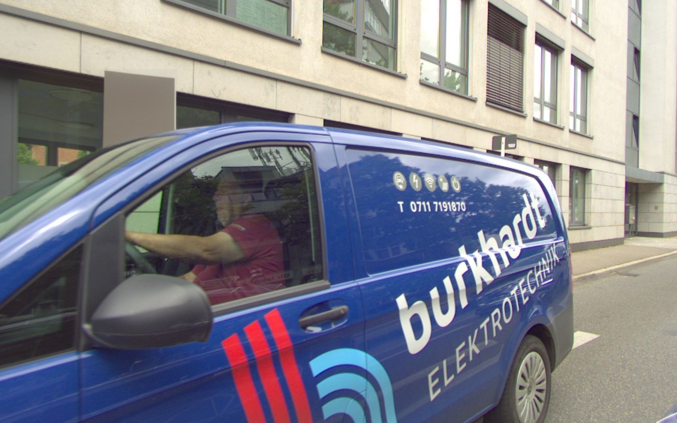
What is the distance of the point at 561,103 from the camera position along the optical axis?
14459 millimetres

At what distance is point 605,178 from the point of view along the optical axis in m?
16.8

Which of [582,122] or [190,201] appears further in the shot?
[582,122]

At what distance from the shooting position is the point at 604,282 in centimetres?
966

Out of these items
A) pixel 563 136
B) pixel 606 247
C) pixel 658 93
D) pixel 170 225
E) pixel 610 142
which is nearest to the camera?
pixel 170 225

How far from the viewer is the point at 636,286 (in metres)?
9.23

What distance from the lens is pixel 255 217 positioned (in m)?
2.08

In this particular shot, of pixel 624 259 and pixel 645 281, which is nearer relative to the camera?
pixel 645 281

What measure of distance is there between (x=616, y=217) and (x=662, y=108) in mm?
9960

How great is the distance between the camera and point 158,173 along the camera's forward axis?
4.66 feet

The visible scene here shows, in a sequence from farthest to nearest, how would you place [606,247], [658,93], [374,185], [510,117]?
[658,93] > [606,247] > [510,117] > [374,185]

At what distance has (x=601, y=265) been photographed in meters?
11.6

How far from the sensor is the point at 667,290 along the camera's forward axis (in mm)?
8784

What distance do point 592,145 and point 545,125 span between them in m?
3.83

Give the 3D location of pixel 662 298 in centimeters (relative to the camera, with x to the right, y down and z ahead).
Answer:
(551, 142, 790)

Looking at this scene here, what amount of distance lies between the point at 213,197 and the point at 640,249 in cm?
1853

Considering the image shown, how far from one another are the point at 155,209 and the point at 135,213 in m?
0.15

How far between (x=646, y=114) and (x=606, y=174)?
10.3 m

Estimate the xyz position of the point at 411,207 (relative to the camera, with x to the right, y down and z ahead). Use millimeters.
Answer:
(327, -18, 2047)

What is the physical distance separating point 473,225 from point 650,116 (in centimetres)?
2714

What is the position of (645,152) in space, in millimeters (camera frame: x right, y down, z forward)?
(16209, -3046, 24380)

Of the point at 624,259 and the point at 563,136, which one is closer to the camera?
the point at 624,259

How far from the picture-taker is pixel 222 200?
152 centimetres
